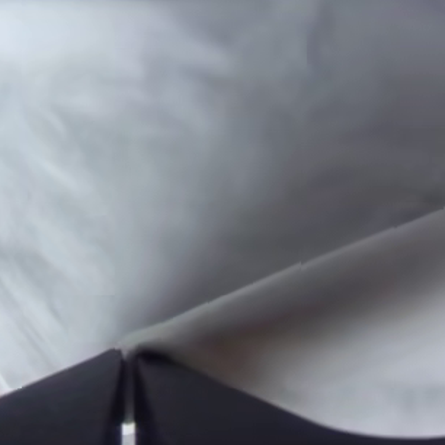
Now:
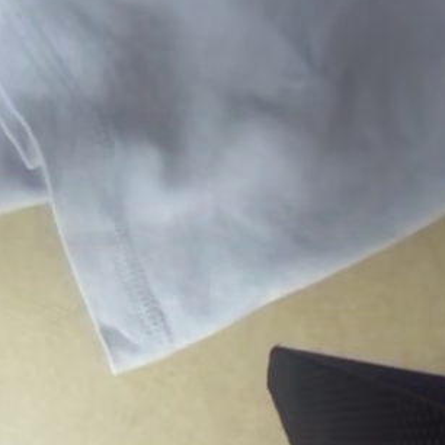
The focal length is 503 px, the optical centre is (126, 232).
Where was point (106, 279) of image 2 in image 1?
out of view
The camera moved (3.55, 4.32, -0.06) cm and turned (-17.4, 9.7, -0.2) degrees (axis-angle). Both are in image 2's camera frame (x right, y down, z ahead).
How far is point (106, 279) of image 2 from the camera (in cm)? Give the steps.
Same point in image 1: out of view, so can't triangulate
Depth by eye ≈ 15.9 cm
